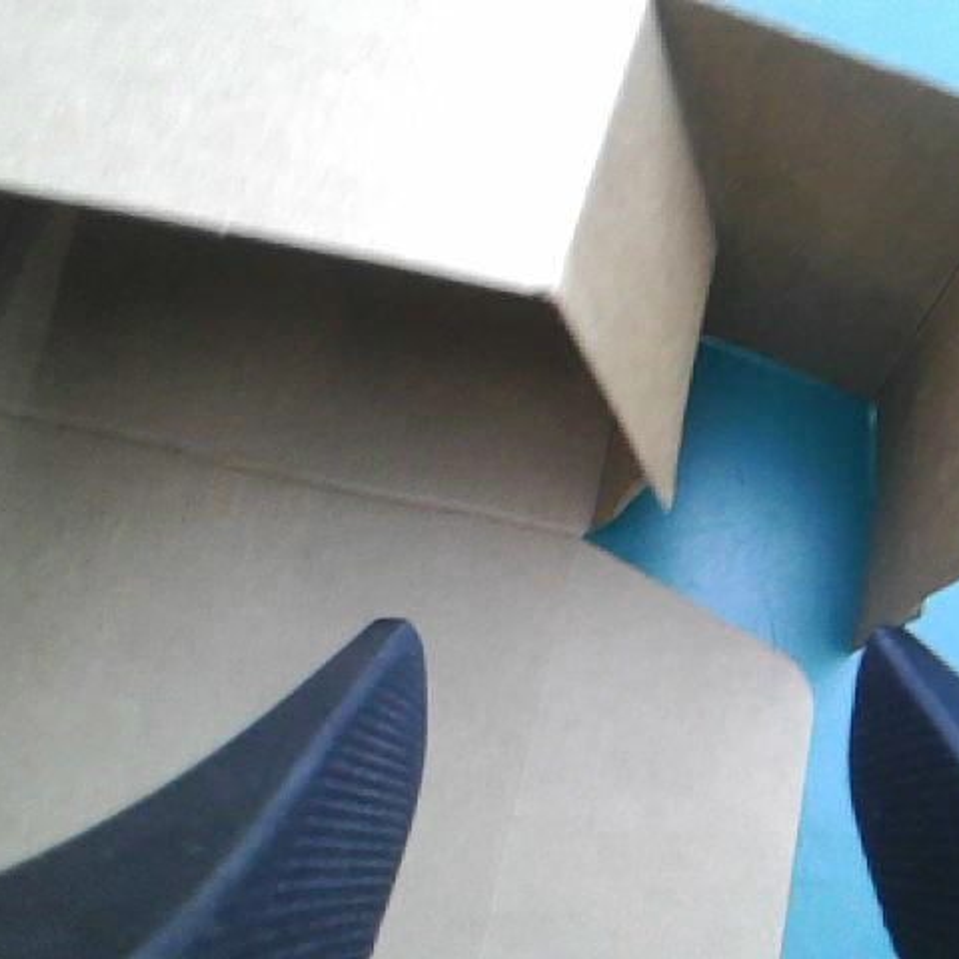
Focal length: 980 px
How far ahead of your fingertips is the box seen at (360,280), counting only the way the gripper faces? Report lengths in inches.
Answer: The box seen at (360,280): 12.4 in.
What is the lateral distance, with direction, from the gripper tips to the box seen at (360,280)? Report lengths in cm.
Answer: For the box seen at (360,280): 11.6 cm left.
